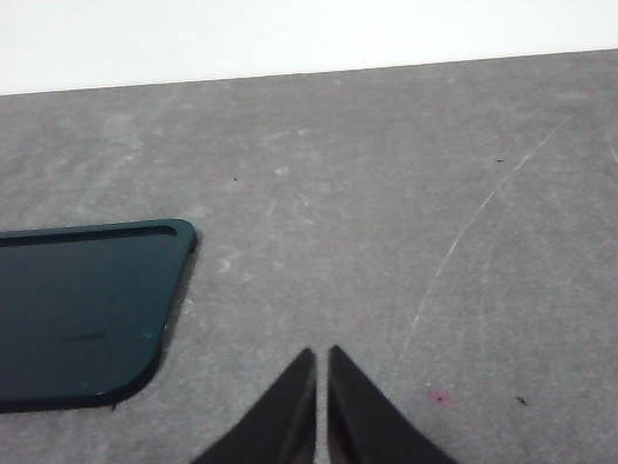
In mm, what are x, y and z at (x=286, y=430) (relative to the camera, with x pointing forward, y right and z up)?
(84, -4, -32)

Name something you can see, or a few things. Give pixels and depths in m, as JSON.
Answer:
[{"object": "dark plate", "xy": [52, 317], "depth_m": 0.319}]

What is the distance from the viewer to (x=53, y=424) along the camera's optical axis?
0.256 m

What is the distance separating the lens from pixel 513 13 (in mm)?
637

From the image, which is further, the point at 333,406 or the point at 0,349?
the point at 0,349

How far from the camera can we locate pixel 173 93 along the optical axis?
0.658 meters

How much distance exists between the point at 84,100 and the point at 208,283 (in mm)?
436

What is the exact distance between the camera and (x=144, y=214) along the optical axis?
416mm

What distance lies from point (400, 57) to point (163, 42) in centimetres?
29.6

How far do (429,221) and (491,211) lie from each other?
0.154ft

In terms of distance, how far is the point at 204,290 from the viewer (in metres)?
0.332

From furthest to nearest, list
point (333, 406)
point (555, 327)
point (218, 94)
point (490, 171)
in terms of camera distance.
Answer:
point (218, 94)
point (490, 171)
point (555, 327)
point (333, 406)

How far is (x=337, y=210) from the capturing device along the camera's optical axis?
1.304 ft

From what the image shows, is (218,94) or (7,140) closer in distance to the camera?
(7,140)

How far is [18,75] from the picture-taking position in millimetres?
692

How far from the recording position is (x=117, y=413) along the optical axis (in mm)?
258

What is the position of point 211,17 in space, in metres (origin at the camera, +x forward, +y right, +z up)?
(0.647, -0.117, 0.259)

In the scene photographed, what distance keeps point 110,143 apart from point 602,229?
44.8 centimetres
